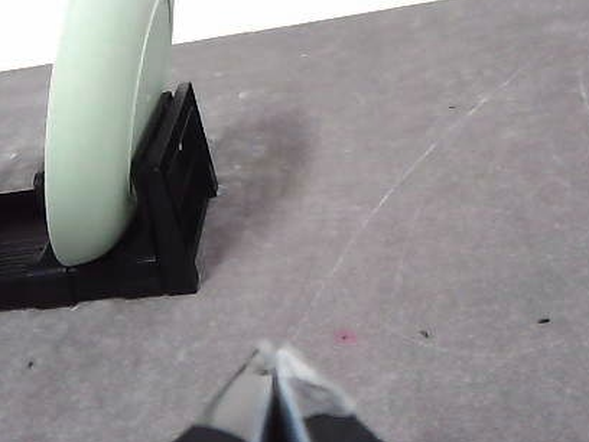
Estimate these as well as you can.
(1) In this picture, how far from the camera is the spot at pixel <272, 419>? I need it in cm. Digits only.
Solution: 10.8
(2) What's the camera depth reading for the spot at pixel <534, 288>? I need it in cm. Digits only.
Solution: 31.8
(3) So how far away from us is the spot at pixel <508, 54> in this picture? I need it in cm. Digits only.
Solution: 57.3
